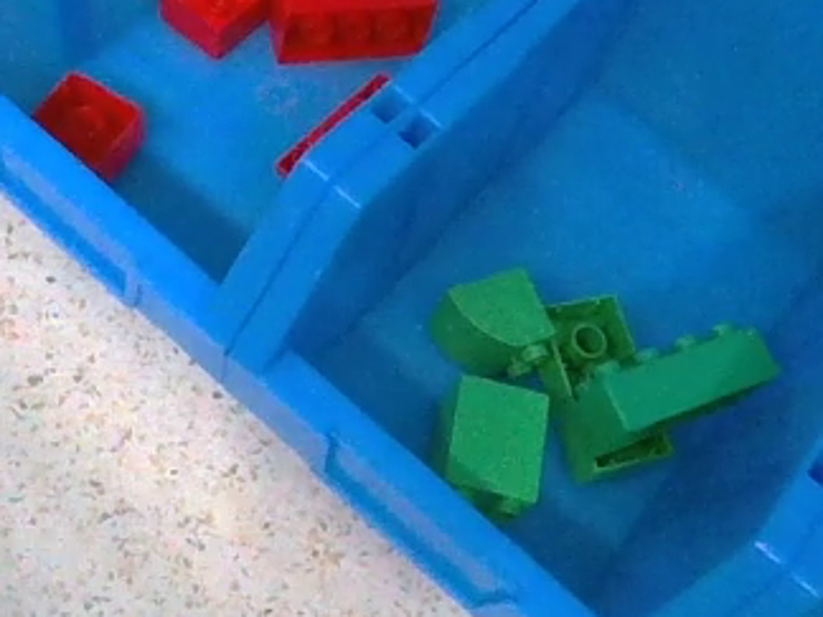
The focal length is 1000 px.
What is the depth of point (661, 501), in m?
0.351
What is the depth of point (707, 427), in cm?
36.6
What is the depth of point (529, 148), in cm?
41.4
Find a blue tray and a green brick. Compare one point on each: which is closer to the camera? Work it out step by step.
Blue tray: pixel (661, 107), depth ≈ 41.6 cm
Green brick: pixel (491, 425), depth ≈ 33.0 cm
Comparison: 33.0 < 41.6
Closer to the camera: green brick
